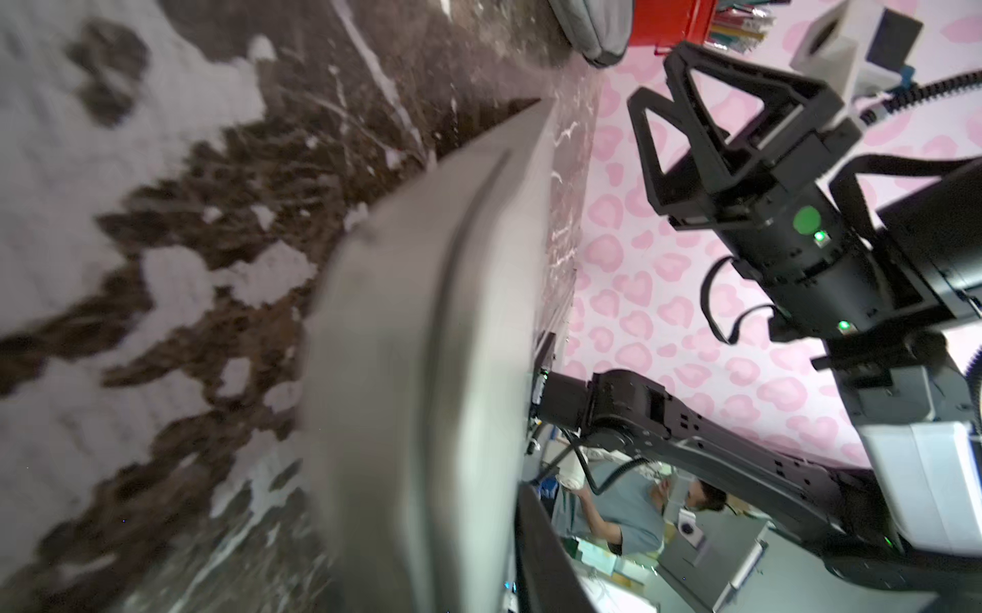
Q: You're trying to reach the grey fabric bag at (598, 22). Move left or right?
A: Right.
Q: tcp to the grey fabric bag along the approach axis, how far
Round it.
A: Approx. 0.22 m.
Q: Which way, up or down in its own camera frame, should the end effector shift to point directly at the grey fabric bag?
A: Up.
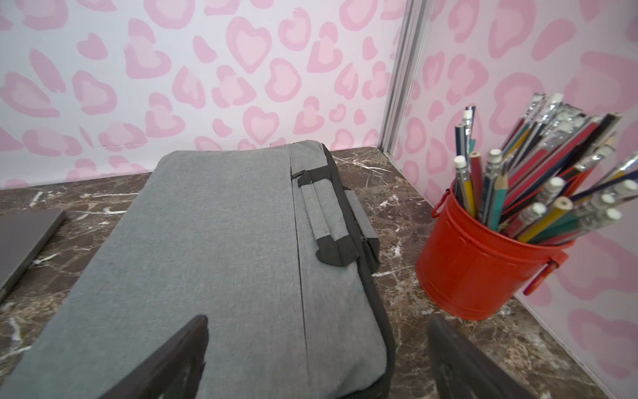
Q: You're trying to reach the black zipper edging at (375, 301). Move left or right?
A: Right.
Q: tcp to the black zipper edging at (375, 301) along the approach axis, how far
Round it.
A: Approx. 0.09 m.
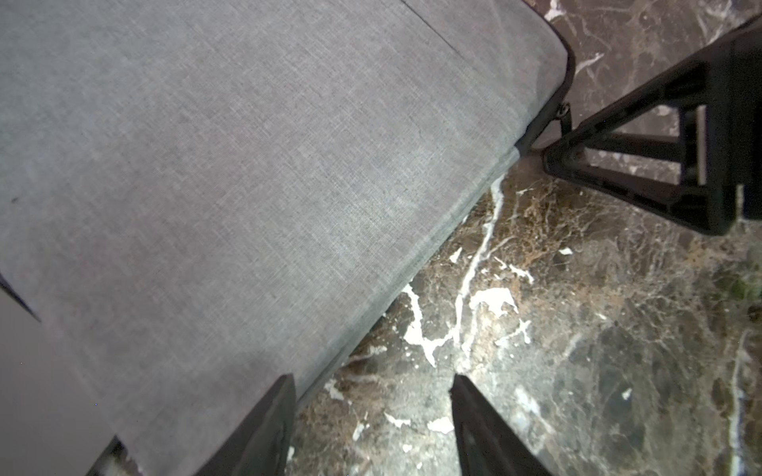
Q: You're trying to reach the grey cloth at (250, 156). Move left or right?
A: Left.
Q: tcp to the grey cloth at (250, 156) along the approach axis, how far
Round it.
A: Approx. 0.07 m.
